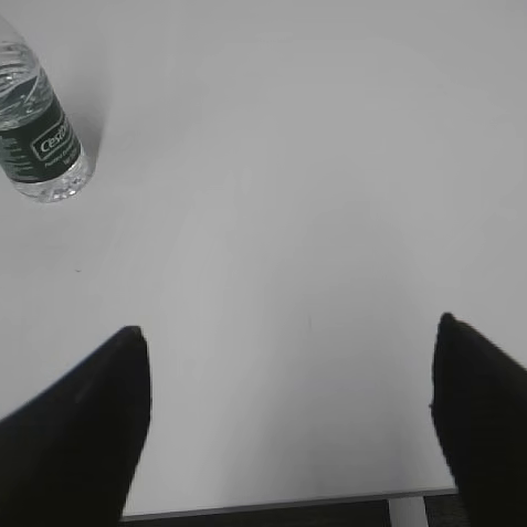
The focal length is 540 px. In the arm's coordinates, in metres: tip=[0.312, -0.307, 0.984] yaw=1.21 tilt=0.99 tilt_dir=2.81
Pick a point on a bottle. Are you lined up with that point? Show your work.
Bottle: at (17, 117)
Spot straight below the gripper: (300, 496)
Gap right in the picture ≈ -0.184 m
Gap up in the picture ≈ 0.224 m
Picture right, in the arm's axes = (cos(yaw), sin(yaw)) = (cos(1.21), sin(1.21)) = (0.353, 0.936)
Picture up, in the arm's axes = (-sin(yaw), cos(yaw)) = (-0.936, 0.353)
Move = gap right * picture right + gap up * picture up = -0.184 * (0.353, 0.936) + 0.224 * (-0.936, 0.353) = (-0.275, -0.093) m
Goal = tip + move = (0.312, -0.307) + (-0.275, -0.093) = (0.037, -0.400) m
Distance to move = sqrt((-0.275)^2 + (-0.093)^2) = 0.290 m
Lined up (within 0.02 m)? 0.290 >= 0.02, so no
